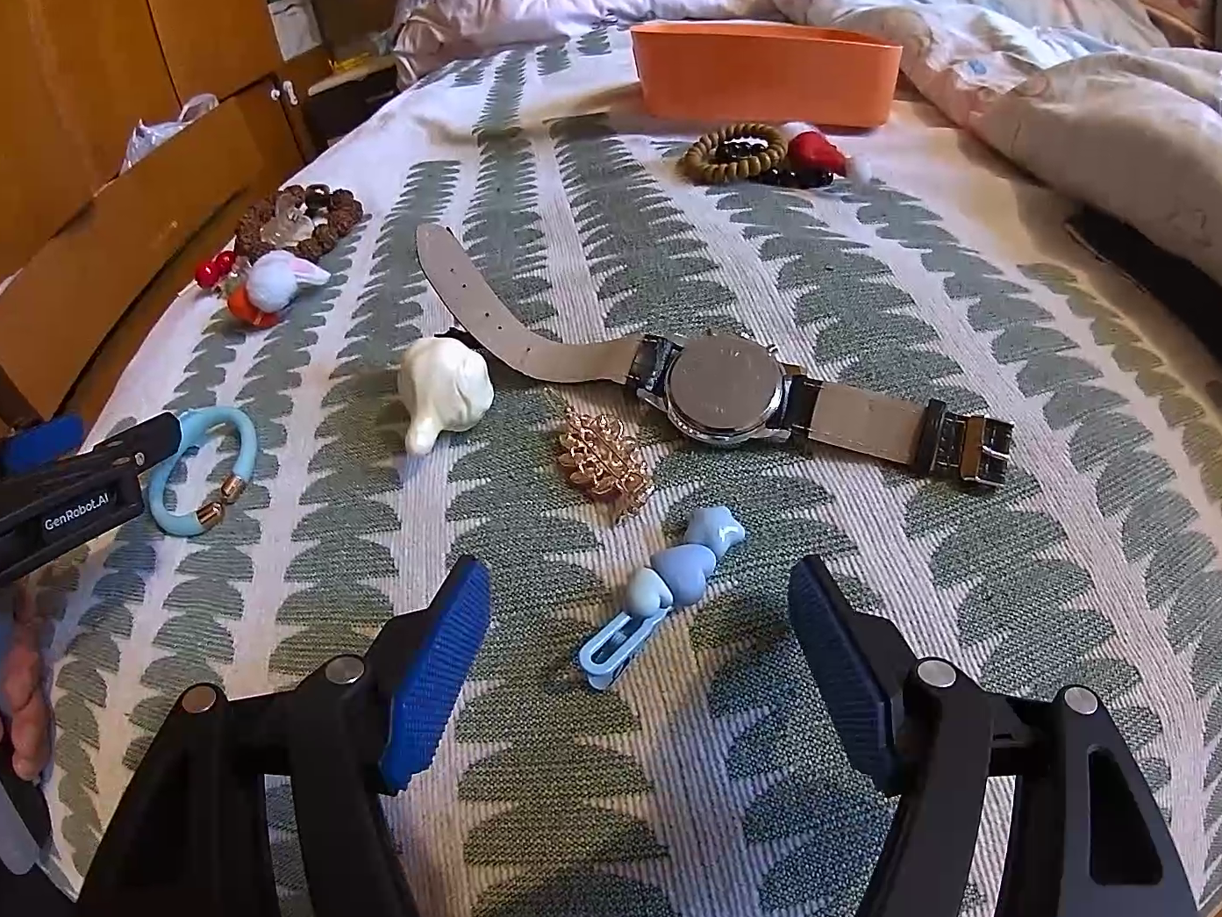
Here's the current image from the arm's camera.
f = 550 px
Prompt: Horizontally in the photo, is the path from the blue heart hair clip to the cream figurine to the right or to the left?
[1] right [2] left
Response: 2

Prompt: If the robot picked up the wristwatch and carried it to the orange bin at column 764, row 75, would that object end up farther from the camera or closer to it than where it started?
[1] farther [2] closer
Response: 1

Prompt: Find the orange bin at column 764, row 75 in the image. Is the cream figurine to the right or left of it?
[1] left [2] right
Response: 1

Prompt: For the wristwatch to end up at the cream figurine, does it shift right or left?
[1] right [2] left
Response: 2

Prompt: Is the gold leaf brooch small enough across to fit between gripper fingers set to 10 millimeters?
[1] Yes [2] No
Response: 2

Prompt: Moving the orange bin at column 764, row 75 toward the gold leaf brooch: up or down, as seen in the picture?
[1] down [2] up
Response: 1

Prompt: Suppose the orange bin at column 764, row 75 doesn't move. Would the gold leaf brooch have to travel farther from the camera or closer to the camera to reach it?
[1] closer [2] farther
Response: 2

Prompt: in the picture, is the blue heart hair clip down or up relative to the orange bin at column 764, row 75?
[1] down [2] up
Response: 1

